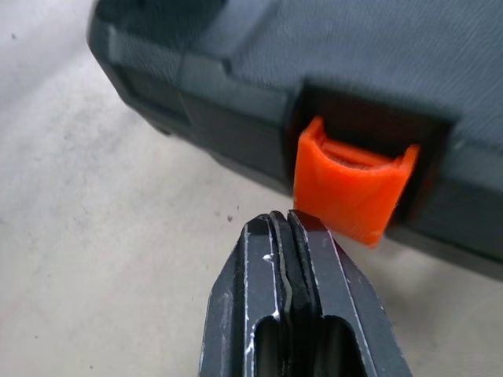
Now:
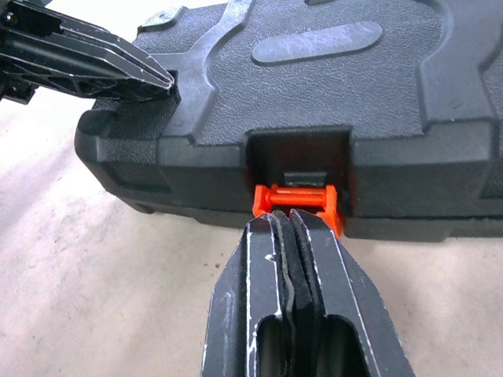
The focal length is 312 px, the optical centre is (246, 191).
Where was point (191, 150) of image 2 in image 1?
[223, 81]
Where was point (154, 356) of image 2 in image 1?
[141, 293]
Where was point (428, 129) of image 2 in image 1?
out of view
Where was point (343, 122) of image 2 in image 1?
[447, 105]
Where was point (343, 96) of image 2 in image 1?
[461, 60]
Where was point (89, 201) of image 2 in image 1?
[107, 100]
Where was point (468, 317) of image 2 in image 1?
out of view
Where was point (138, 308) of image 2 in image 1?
[135, 237]
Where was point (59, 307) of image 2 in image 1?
[58, 211]
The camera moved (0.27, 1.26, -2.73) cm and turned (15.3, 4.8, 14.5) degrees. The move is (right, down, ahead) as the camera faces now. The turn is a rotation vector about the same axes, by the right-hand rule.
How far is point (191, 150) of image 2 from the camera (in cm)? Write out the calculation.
Match in image 1: (223, 81)
Lens distortion: small
Without the rotation = (223, 81) rotated by (-15.3, -4.8, -14.5) degrees = (183, 179)
Parallax in y = 179 − 150 = 29 px
Pixels from centre = 179 − 191 = -12 px
Depth = (focal length × move down − pixels from centre × move ahead) / parallax = (312 × 1.26 − (-12) × (-2.73)) / 29 = (393.12 − 32.76) / 29 = 360.36 / 29 = 12.4 cm
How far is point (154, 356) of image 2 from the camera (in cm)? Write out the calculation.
Match in image 1: (141, 293)
Lens distortion: small
Without the rotation = (141, 293) rotated by (-15.3, -4.8, -14.5) degrees = (139, 434)
Parallax in y = 434 − 356 = 78 px
Pixels from centre = 434 − 191 = 243 px
Depth = (focal length × move down − pixels from centre × move ahead) / parallax = (312 × 1.26 − 243 × (-2.73)) / 78 = (393.12 − (-663.39)) / 78 = 1056.51 / 78 = 13.5 cm
